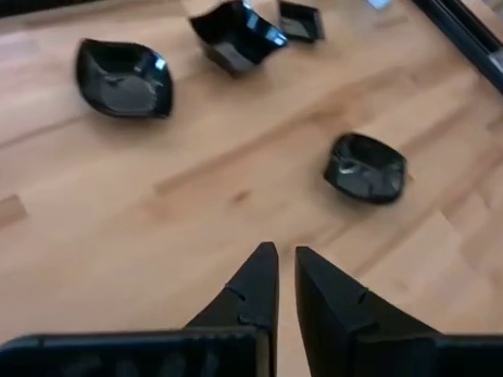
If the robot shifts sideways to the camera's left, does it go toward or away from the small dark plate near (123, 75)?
toward
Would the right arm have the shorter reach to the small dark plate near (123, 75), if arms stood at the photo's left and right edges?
no
